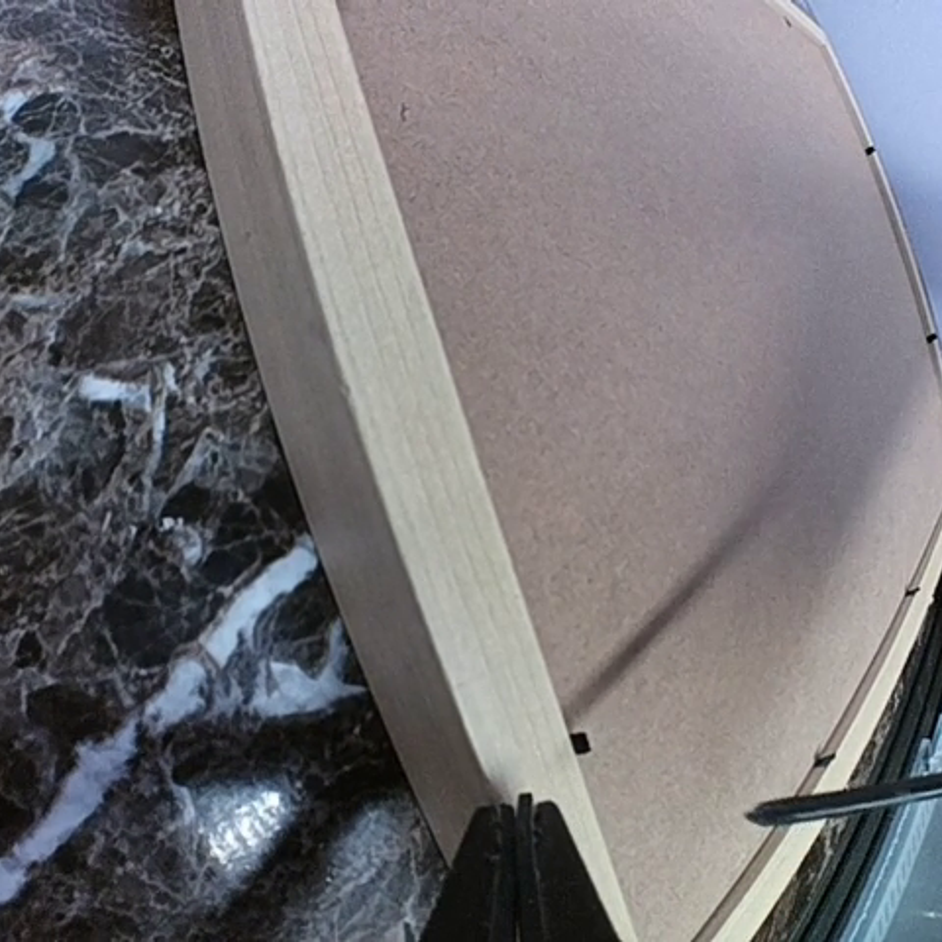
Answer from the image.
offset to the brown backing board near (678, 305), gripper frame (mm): 42 right, then 59 up, then 106 forward
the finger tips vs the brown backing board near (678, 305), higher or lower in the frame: lower
